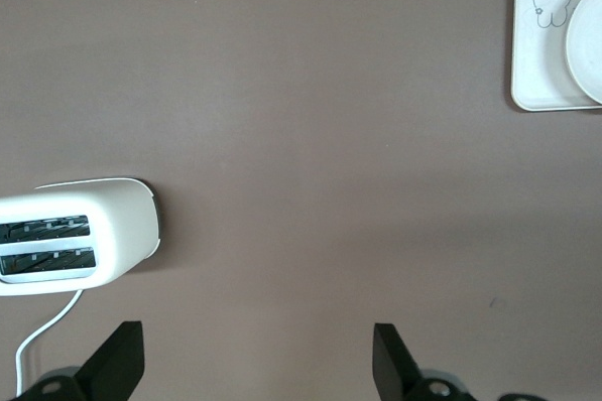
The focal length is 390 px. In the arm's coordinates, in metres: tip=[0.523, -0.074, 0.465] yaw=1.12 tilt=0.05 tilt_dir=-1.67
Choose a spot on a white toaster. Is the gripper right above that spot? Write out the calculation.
White toaster: at (56, 241)
Going straight down, the gripper lands at: (289, 207)
Offset right in the image: about -0.294 m
Offset up in the image: about -0.022 m
Image right, in the arm's axes = (cos(yaw), sin(yaw)) = (cos(1.12), sin(1.12)) = (0.436, 0.900)
Image up, in the arm's axes = (-sin(yaw), cos(yaw)) = (-0.900, 0.436)
Move = offset right * image right + offset up * image up = -0.294 * (0.436, 0.900) + (-0.022) * (-0.900, 0.436) = (-0.108, -0.274) m
Target = tip + move = (0.523, -0.074) + (-0.108, -0.274) = (0.415, -0.348) m
Distance to move = sqrt((-0.108)^2 + (-0.274)^2) = 0.295 m
Lined up (within 0.02 m)? 0.295 >= 0.02, so no
